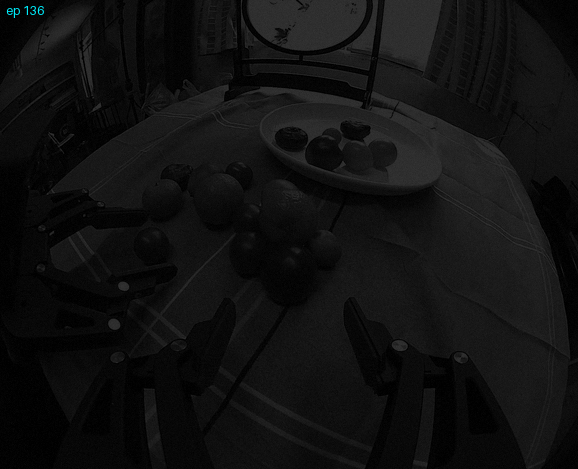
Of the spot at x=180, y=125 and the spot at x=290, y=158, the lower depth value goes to the spot at x=290, y=158.
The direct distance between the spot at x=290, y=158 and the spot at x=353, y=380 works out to 0.196 metres.
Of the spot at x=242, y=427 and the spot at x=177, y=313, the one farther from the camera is the spot at x=177, y=313.
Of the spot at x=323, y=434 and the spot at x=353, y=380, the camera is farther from the spot at x=353, y=380.
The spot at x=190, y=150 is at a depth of 0.284 metres.
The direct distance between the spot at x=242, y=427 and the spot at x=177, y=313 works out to 0.089 metres.
